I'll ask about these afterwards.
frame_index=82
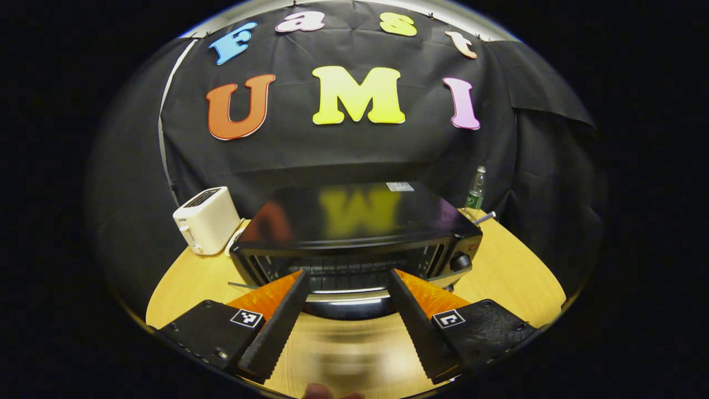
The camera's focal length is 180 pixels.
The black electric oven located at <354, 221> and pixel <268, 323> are 15.7 cm apart.
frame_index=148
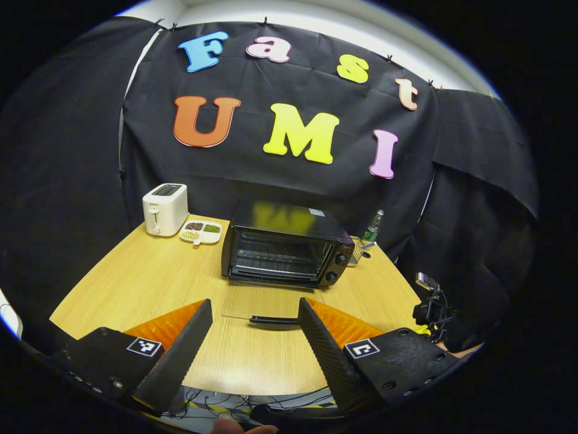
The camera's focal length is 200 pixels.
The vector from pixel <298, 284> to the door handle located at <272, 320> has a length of 16.0 cm.
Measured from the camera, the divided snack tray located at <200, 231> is 61.3 cm away.
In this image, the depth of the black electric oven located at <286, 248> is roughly 57.7 cm.
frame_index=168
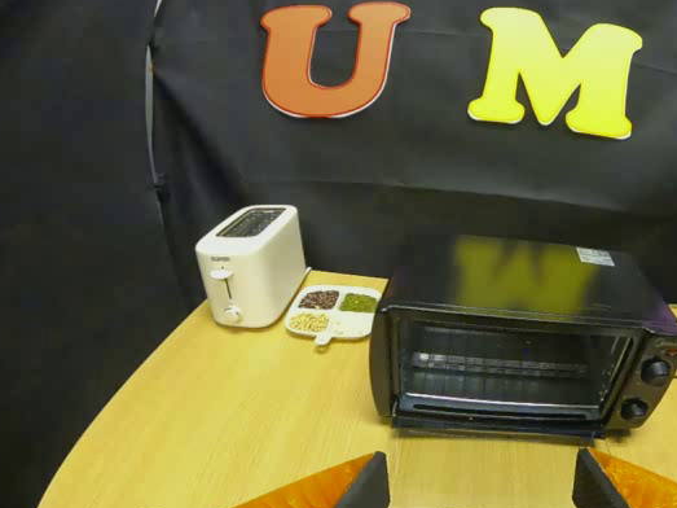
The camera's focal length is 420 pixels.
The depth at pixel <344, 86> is 79.0 cm.
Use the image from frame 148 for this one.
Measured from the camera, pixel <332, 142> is 85.6 cm away.
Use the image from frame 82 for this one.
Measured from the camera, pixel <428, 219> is 20.5 cm away.
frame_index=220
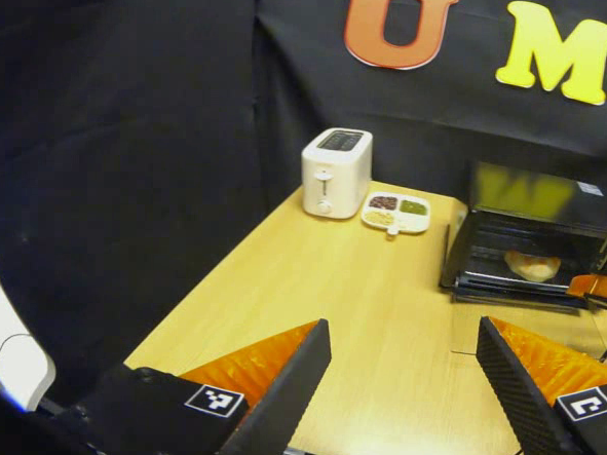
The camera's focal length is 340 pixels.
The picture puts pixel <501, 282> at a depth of 44.4 cm.
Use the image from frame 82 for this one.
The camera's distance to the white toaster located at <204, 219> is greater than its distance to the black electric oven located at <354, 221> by 11.7 cm.
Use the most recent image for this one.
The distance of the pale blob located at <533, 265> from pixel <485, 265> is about 8.5 cm.
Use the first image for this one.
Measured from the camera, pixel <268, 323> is 6.3 cm away.
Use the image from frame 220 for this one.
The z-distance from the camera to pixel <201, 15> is 59.0 cm.
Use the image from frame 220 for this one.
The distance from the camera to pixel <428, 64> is 71.5 cm.
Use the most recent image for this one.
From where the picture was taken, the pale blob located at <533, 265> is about 43.7 cm away.
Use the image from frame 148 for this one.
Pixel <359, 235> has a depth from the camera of 104.3 cm.
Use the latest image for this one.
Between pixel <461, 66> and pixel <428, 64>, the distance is 9.0 cm.
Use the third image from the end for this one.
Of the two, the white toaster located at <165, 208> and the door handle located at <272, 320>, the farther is the white toaster.
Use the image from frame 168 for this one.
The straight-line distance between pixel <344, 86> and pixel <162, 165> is 43.8 cm.
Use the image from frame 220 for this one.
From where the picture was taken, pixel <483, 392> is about 32.7 cm away.
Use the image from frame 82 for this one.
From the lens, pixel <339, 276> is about 27.7 cm away.
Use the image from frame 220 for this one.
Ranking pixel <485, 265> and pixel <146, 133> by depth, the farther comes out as pixel <146, 133>.
